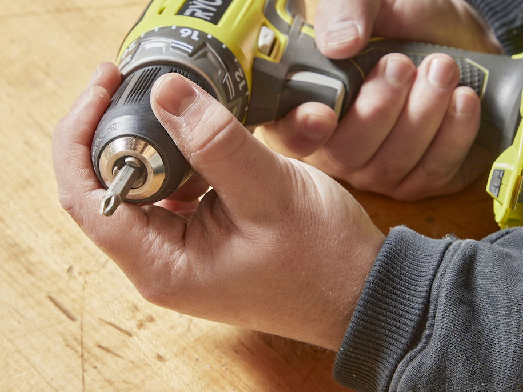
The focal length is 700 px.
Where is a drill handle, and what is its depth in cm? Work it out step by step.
Pixel: (353, 71)
Edges: (252, 74), (516, 86)
Apparent size = sqrt((516 - 252)^2 + (86 - 74)^2) = 264 px
Actual size ≈ 12.4 cm
Distance = focal length * actual size / apparent size = 700 * 12.4 / 264 = 32.9 cm
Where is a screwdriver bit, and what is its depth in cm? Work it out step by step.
Pixel: (122, 186)
Edges: (103, 215), (137, 159)
Apparent size = sqrt((137 - 103)^2 + (215 - 159)^2) = 66 px
Actual size ≈ 2.1 cm
Distance = focal length * actual size / apparent size = 700 * 2.1 / 66 = 22.3 cm
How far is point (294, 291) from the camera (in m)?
0.26
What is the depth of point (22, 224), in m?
0.32
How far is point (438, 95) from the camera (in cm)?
33.1
